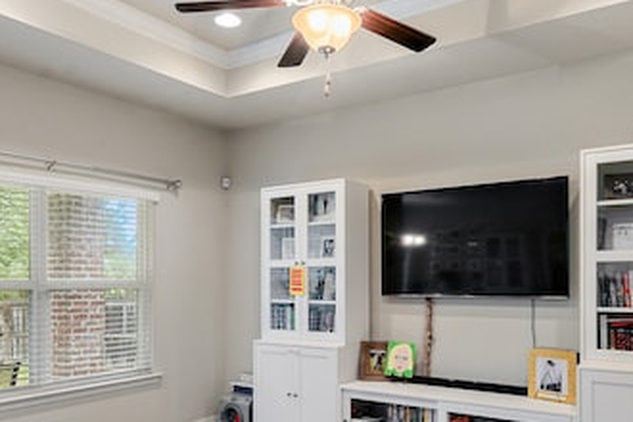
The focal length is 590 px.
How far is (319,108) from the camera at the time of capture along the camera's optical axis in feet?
16.1

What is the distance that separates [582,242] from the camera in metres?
3.38

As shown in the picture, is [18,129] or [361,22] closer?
[361,22]

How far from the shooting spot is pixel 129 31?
400 centimetres

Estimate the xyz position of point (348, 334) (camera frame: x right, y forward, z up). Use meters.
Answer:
(0.24, 4.30, -0.92)

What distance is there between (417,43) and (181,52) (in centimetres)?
205

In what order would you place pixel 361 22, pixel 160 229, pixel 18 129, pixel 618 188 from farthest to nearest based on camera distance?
pixel 160 229, pixel 18 129, pixel 618 188, pixel 361 22

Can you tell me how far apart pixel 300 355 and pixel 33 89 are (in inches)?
104

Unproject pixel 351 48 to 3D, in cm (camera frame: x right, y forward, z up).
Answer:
(24, 399, 105)

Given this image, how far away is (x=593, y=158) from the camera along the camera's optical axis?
3365 millimetres

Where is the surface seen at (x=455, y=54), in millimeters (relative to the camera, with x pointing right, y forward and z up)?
(865, 3730, 958)

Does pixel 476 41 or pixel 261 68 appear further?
pixel 261 68

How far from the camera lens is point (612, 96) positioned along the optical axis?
12.0 feet

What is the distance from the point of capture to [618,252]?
3.26m

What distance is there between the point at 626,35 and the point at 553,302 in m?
1.64

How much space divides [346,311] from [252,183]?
66.7 inches

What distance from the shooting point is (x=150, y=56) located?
4120 mm

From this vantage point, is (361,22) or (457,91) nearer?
(361,22)

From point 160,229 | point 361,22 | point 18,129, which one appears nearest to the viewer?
point 361,22

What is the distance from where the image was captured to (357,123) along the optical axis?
4808 millimetres

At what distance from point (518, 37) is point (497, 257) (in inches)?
54.3

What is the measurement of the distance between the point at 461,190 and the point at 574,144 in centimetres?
77

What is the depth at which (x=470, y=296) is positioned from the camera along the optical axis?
13.1 ft
